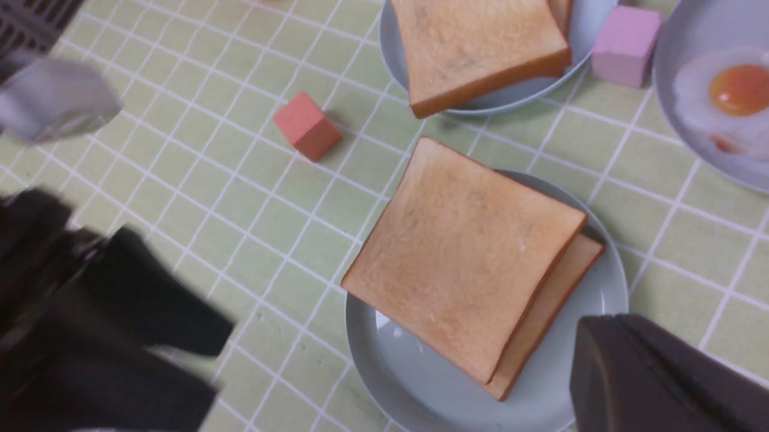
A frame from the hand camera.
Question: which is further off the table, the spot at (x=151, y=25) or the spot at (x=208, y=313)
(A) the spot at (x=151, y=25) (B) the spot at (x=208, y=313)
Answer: (B) the spot at (x=208, y=313)

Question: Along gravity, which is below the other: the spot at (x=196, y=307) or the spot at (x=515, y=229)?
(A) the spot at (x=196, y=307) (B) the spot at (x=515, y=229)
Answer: (B) the spot at (x=515, y=229)

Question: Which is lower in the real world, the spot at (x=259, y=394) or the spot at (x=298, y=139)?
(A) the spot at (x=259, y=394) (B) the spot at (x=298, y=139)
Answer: (A) the spot at (x=259, y=394)

